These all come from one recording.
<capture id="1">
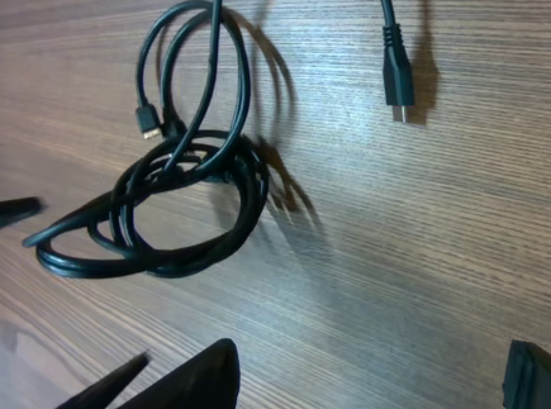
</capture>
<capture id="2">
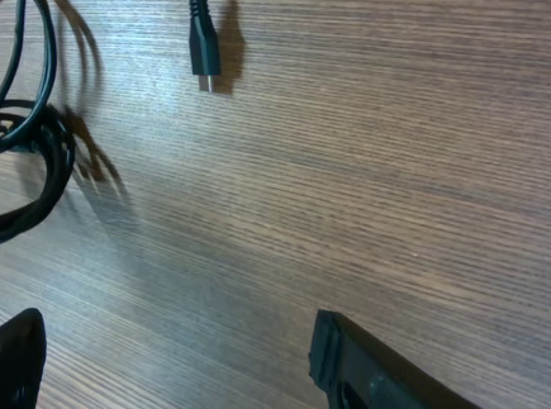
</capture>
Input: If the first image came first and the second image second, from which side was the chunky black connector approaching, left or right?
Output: right
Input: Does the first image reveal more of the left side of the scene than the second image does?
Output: yes
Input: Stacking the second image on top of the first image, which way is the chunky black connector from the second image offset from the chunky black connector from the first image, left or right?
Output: left
